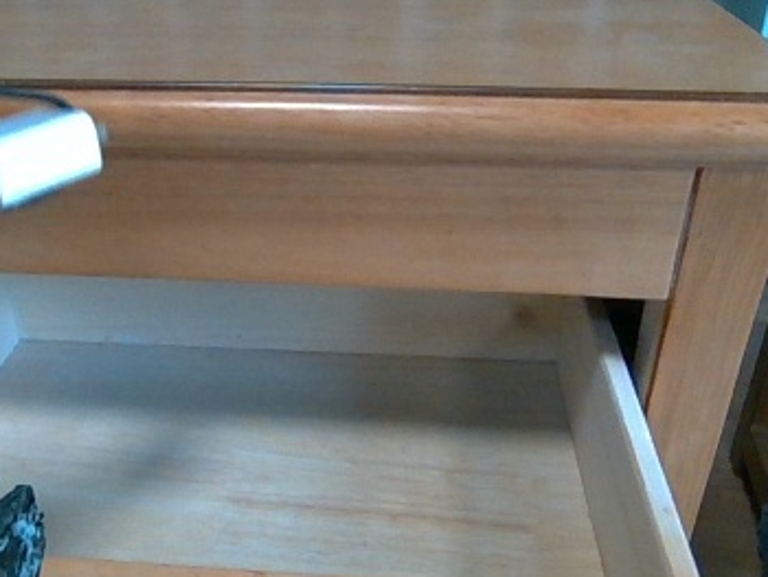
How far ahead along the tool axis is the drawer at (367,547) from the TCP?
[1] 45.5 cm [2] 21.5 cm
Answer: [2]
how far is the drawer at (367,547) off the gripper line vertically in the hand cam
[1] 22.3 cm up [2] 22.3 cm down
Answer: [2]
